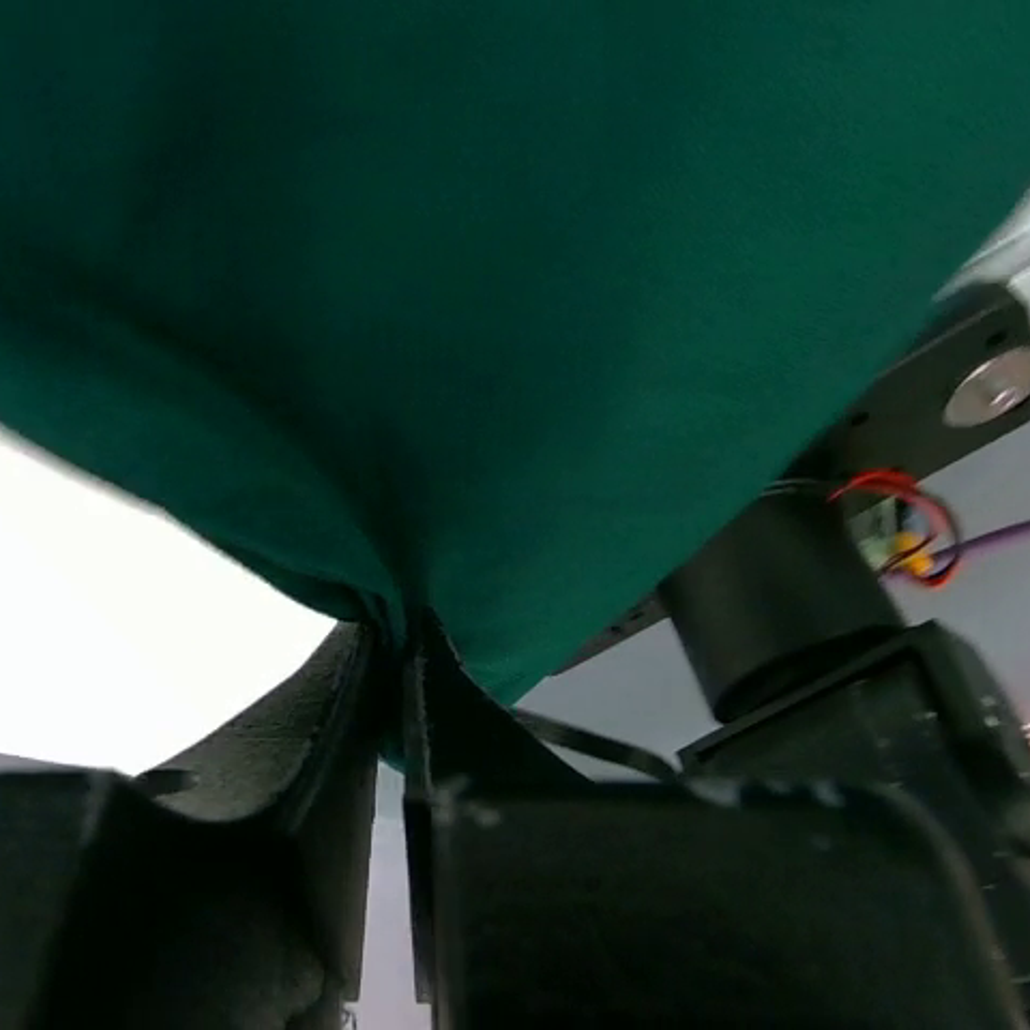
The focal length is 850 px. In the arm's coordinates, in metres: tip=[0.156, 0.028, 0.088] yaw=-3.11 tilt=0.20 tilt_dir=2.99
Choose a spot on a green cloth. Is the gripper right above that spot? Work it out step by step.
Green cloth: at (453, 301)
Going straight down, the gripper lands at: (388, 570)
Error right in the picture ~ 0.018 m
Error up in the picture ~ 0.031 m
Picture right, in the arm's axes = (cos(yaw), sin(yaw)) = (cos(-3.11), sin(-3.11)) = (-1.000, -0.032)
Picture up, in the arm's axes = (-sin(yaw), cos(yaw)) = (0.032, -1.000)
Move = error right * picture right + error up * picture up = 0.018 * (-1.000, -0.032) + 0.031 * (0.032, -1.000) = (-0.017, -0.032) m
Target = tip + move = (0.156, 0.028) + (-0.017, -0.032) = (0.139, -0.004) m
Distance to move = sqrt((-0.017)**2 + (-0.032)**2) = 0.036 m
Lined up (within 0.02 m)? 0.036 >= 0.02, so no
